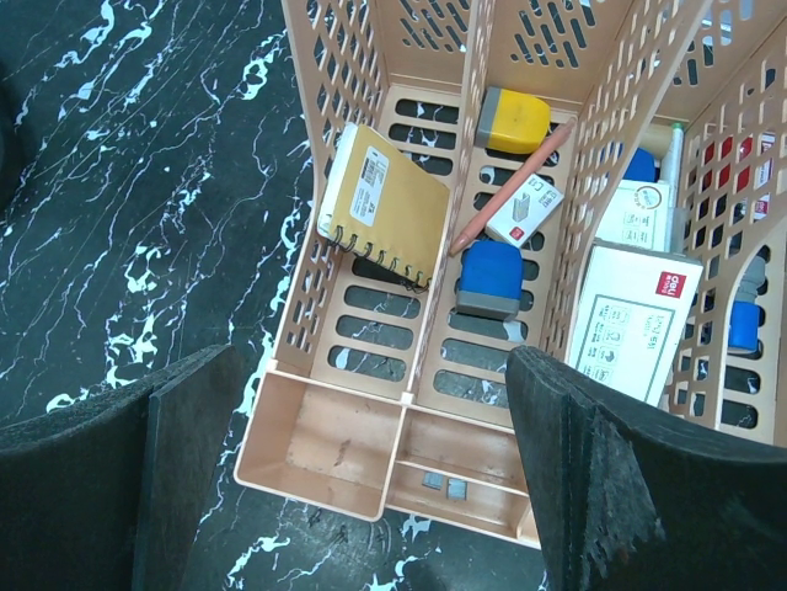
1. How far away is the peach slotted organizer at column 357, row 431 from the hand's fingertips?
About 21.1 centimeters.
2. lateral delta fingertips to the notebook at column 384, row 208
About 0.4 centimeters right.
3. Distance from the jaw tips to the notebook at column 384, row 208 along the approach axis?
16.8 centimeters.
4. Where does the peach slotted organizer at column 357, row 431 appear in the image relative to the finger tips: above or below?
The peach slotted organizer at column 357, row 431 appears below the finger tips in the image.
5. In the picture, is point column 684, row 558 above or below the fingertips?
Point column 684, row 558 appears below the fingertips in the picture.
